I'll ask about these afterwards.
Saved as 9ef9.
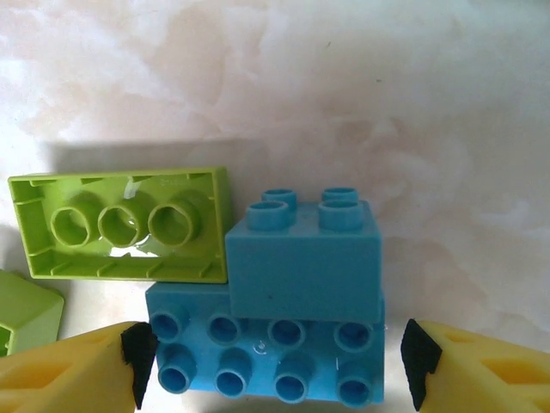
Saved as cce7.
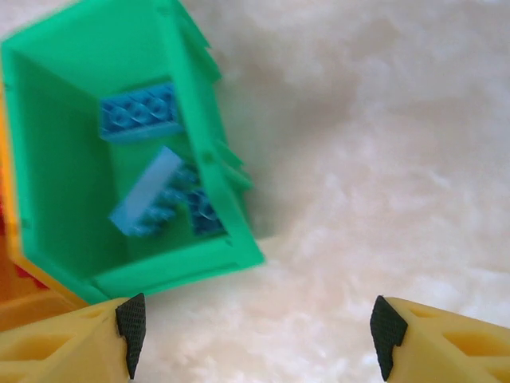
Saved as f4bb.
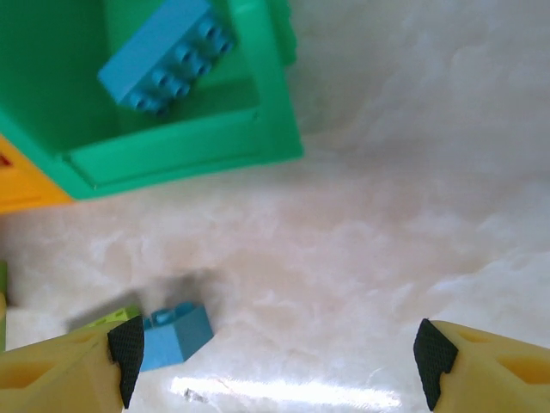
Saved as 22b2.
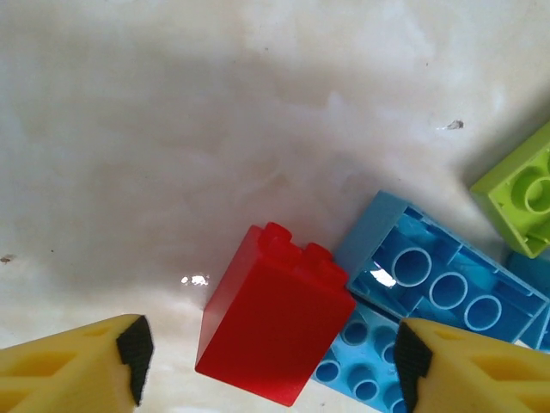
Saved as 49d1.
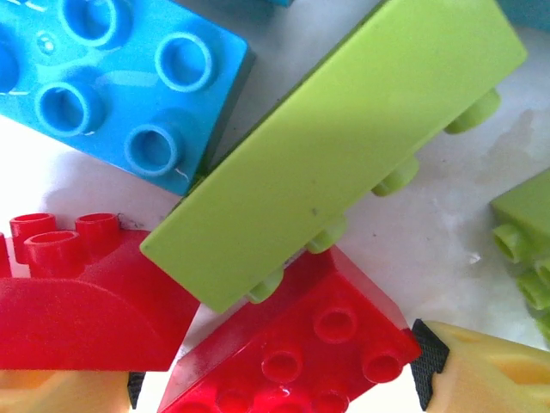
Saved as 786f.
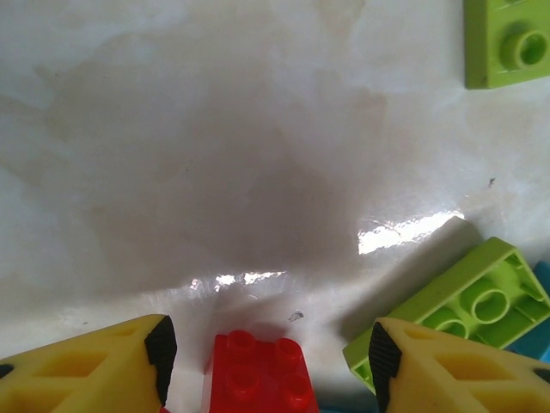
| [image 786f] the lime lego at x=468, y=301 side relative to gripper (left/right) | right |
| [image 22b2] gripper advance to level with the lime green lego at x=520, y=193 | 3.6 cm |
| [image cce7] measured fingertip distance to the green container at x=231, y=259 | 9.3 cm |
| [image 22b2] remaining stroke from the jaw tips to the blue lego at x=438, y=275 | 1.6 cm |
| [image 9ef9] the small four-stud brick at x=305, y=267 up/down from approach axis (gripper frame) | up by 3.2 cm |
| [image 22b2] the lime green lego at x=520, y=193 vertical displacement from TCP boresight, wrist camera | up by 2.7 cm |
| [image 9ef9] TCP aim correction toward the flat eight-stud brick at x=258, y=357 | left by 0.5 cm / down by 0.4 cm |
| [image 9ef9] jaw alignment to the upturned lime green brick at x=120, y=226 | left by 4.7 cm / up by 2.4 cm |
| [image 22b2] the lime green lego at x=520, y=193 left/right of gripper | right |
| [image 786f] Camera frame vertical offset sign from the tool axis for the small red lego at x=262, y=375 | down |
